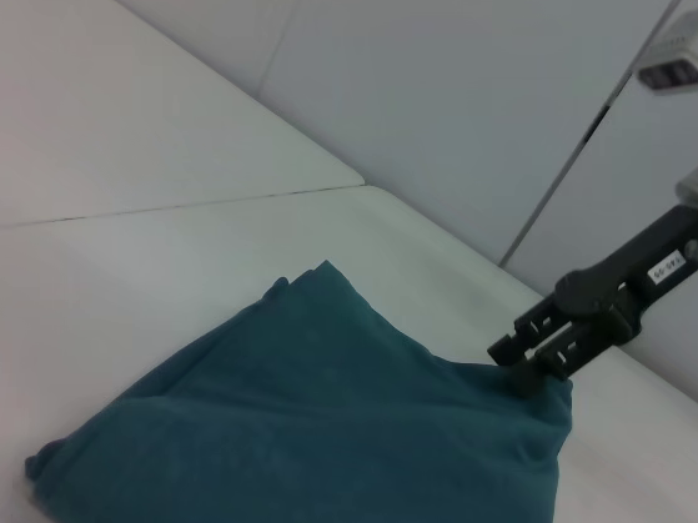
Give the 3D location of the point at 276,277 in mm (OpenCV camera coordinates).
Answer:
(-53, 12, 558)

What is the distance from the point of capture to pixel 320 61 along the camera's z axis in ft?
2.942

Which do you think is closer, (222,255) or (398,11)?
(222,255)

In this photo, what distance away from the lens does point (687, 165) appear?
2.328 ft

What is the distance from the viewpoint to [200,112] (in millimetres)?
805

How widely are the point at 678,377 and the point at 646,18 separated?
34.1 cm

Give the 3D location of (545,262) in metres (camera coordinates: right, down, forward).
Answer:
(0.203, 0.001, 0.799)

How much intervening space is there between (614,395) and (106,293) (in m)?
0.446

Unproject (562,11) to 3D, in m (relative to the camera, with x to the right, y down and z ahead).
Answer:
(0.204, -0.240, 0.742)

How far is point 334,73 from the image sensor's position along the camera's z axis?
0.889 metres

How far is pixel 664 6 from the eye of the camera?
0.695m

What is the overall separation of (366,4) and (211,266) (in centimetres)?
44.9

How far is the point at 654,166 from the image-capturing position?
0.724 meters

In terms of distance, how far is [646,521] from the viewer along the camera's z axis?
51.0 cm

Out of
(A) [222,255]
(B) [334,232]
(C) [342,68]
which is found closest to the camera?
(A) [222,255]

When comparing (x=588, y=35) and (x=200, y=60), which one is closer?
(x=588, y=35)

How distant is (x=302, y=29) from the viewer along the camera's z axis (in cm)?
90.0

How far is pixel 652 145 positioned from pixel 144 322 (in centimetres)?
51.3

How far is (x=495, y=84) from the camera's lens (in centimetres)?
79.0

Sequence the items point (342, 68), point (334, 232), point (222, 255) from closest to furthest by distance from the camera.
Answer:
point (222, 255) < point (334, 232) < point (342, 68)

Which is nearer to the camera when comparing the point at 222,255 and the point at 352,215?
the point at 222,255

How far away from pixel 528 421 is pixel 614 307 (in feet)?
0.299

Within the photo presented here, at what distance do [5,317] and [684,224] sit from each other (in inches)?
15.95
